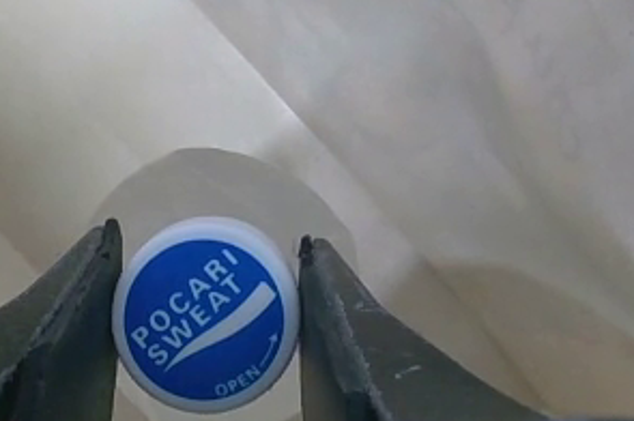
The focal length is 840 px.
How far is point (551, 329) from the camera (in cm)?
27.0
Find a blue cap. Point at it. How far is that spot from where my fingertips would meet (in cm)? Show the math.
Where the fingertips would meet: at (215, 253), depth ≈ 14.9 cm
Blue cap: at (205, 303), depth ≈ 12.8 cm
Forward = object depth − fingertip depth = 12.8 − 14.9 = -2.1 cm
Right of the fingertips ≈ -0.1 cm
Down from the fingertips ≈ 0.5 cm
Straight-line distance = √(forward² + right² + down²) = √((-2.1)² + (-0.1)² + 0.5²) = 2.2 cm
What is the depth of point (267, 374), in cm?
12.7
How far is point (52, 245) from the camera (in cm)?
33.0
